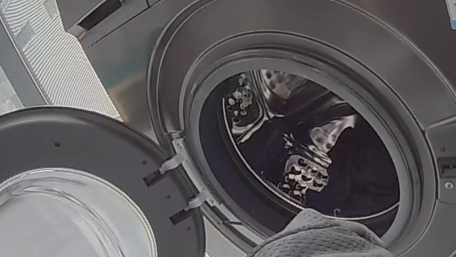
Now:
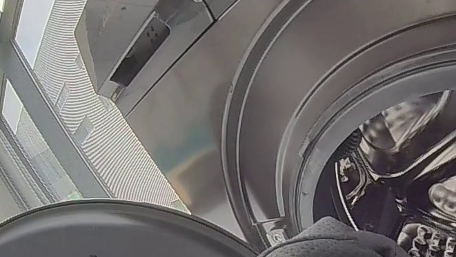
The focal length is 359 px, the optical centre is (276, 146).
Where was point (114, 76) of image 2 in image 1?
[81, 22]
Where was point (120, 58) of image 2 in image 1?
[87, 12]
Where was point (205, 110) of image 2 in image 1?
[140, 55]
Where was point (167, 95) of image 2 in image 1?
[116, 41]
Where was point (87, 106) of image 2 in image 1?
[30, 12]
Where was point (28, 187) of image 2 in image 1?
out of view
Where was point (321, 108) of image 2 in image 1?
[206, 66]
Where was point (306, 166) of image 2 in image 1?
[196, 99]
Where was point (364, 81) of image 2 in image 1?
[228, 56]
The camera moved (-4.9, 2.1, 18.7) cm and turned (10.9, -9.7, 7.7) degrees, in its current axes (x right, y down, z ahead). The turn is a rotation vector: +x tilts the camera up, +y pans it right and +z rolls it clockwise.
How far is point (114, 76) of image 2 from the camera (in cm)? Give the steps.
Match in image 1: (81, 22)
Lens distortion: too large to triangulate
Depth ≈ 34.8 cm
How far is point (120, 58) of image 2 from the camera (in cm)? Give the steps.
Match in image 1: (87, 12)
Lens distortion: too large to triangulate
Depth ≈ 32.0 cm
